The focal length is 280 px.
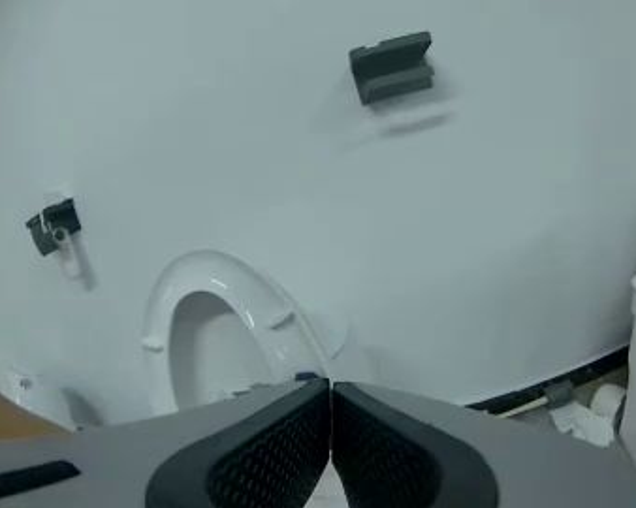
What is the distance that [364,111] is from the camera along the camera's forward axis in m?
0.591

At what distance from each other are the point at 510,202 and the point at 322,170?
0.465 meters

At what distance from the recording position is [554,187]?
0.568 metres

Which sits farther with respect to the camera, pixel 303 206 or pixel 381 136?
pixel 303 206

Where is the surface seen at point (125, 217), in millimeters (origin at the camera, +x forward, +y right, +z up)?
(757, -575, 104)

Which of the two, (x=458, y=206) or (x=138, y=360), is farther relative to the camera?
(x=138, y=360)

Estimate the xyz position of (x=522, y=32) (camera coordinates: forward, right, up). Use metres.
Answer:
(0.471, 0.481, 0.523)

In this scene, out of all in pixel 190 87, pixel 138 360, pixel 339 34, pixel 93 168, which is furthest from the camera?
pixel 138 360

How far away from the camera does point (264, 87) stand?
602 millimetres

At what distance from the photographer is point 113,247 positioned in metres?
0.794

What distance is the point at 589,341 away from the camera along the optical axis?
0.672 m

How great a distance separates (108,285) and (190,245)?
39.2cm

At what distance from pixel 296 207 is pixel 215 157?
0.795 feet

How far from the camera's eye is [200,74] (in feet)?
2.000

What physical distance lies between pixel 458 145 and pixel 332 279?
0.445 metres

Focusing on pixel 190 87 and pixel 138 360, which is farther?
pixel 138 360

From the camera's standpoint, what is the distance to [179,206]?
72.0cm

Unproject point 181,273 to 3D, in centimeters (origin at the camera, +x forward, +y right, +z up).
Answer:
(44.8, -22.6, -3.4)

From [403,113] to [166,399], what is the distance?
0.780 m

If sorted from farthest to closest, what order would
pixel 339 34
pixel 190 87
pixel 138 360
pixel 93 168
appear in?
pixel 138 360 > pixel 93 168 > pixel 190 87 > pixel 339 34

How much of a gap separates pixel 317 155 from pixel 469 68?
41.1cm

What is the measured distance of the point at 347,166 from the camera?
633mm

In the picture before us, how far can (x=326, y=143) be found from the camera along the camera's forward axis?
0.624 metres
